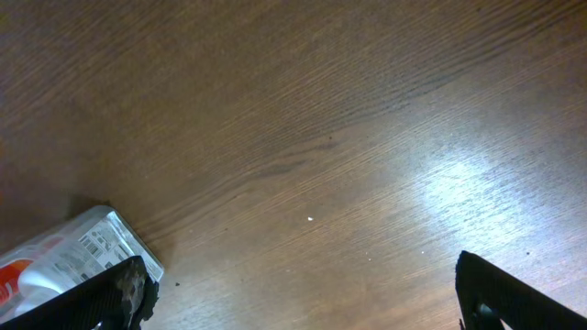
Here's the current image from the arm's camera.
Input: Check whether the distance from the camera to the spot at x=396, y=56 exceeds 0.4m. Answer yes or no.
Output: no
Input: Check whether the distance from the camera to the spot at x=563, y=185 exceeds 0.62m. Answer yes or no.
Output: no
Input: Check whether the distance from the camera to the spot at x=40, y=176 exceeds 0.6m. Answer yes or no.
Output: no
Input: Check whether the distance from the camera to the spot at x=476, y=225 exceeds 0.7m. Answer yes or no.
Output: no
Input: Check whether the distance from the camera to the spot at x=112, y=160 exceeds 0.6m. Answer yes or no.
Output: no
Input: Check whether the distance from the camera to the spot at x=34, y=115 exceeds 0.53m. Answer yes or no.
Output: no
